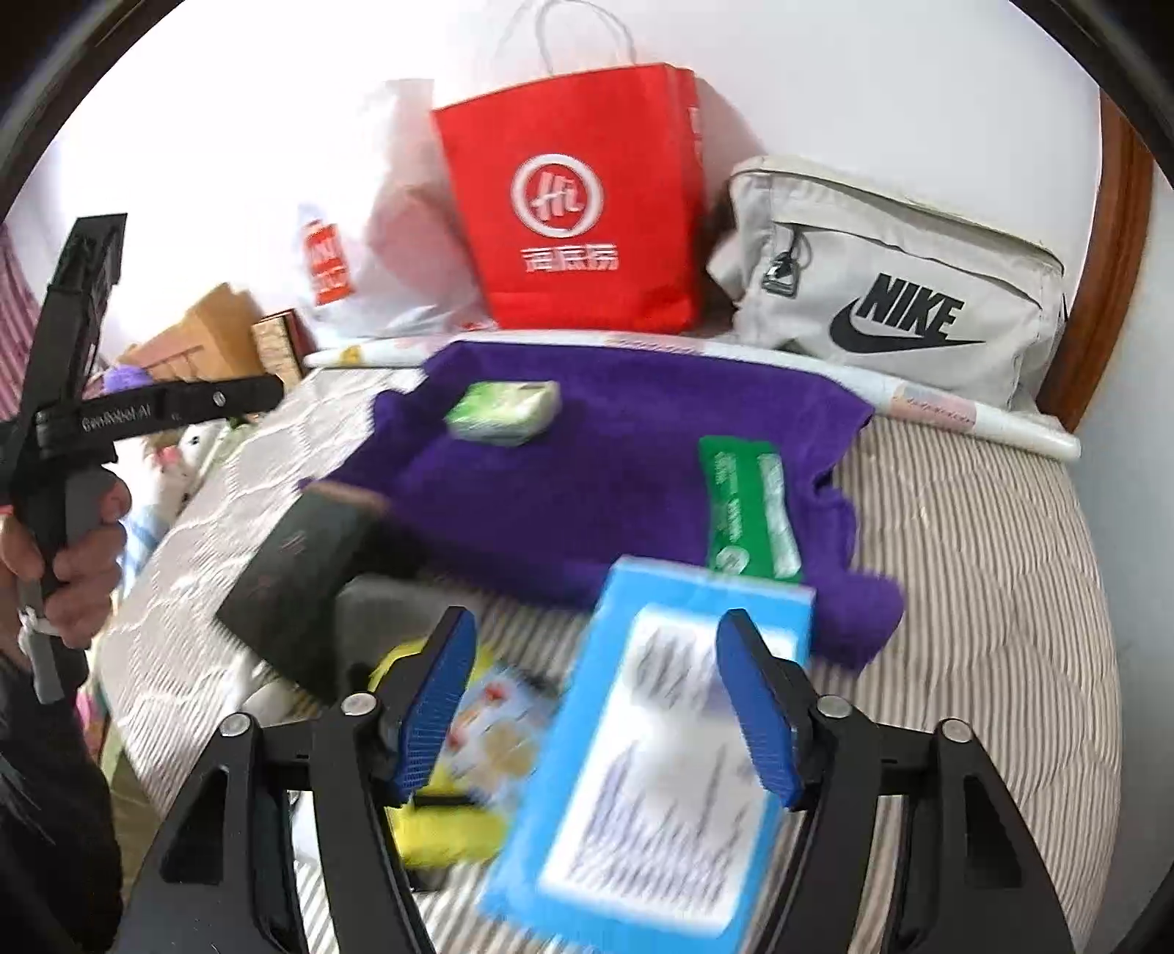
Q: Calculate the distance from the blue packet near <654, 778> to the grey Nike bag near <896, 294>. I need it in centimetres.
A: 36.3cm
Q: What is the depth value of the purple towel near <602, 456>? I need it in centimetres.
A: 31.9cm
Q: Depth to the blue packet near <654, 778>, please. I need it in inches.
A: 5.2in
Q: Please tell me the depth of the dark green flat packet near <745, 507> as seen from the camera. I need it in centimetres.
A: 26.8cm
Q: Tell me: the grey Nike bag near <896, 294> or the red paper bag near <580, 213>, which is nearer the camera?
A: the grey Nike bag
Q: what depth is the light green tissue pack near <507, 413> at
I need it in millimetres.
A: 325mm
